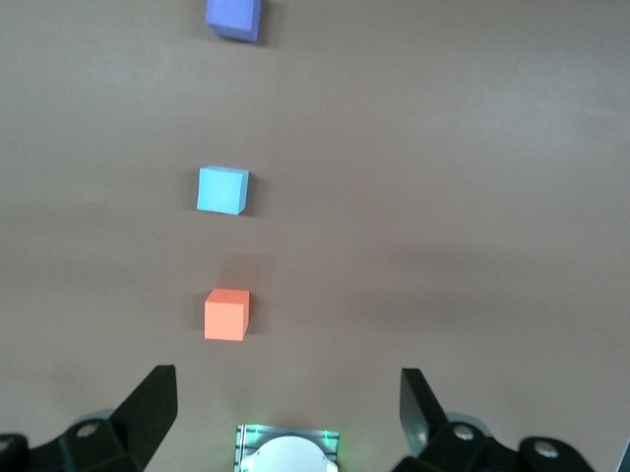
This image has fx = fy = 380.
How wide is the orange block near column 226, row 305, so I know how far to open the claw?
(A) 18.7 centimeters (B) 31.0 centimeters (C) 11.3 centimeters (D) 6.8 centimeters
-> D
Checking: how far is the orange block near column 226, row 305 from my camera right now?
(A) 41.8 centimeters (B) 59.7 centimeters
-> B
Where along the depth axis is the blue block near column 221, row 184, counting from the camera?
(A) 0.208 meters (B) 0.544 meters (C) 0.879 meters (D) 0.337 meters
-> B
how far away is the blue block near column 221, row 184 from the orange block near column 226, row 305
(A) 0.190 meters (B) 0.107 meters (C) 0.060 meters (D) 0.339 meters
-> A
